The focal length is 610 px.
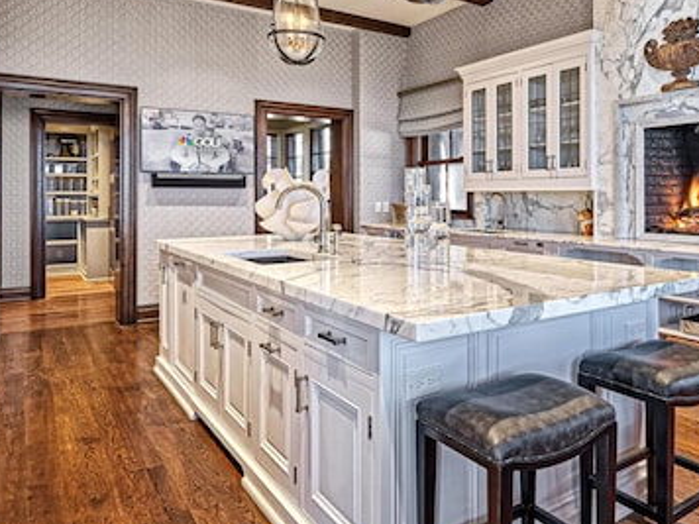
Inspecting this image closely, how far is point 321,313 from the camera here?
6.46ft

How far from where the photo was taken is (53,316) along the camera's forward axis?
653cm

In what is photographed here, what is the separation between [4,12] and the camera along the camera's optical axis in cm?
542

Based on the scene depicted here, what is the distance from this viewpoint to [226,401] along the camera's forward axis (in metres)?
3.01

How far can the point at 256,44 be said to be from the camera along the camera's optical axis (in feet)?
21.0

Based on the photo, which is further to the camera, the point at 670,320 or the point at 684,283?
the point at 670,320

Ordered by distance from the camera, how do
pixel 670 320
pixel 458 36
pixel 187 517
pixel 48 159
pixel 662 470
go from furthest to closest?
pixel 48 159 > pixel 458 36 > pixel 670 320 > pixel 187 517 > pixel 662 470

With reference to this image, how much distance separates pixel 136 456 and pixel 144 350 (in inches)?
81.6

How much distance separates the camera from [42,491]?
281 cm

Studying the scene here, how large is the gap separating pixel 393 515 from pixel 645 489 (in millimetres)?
1181

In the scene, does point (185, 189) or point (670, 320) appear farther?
point (185, 189)

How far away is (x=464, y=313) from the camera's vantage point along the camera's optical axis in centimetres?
151

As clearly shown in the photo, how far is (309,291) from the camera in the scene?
1899 mm

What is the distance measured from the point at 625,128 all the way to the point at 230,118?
391 cm

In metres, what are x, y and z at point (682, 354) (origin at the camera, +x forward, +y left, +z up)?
(1.93, -1.11, -0.31)

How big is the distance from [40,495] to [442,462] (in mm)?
1805

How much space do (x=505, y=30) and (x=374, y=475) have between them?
4822mm

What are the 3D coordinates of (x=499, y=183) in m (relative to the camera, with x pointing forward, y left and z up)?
(5.23, -1.34, 0.70)

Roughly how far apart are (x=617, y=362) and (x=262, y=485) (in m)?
1.44

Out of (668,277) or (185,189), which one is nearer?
(668,277)

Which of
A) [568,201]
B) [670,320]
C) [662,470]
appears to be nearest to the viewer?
[662,470]

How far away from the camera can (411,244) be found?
2.65m

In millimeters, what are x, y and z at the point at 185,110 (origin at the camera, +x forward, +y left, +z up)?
(6153, 1554, 1492)
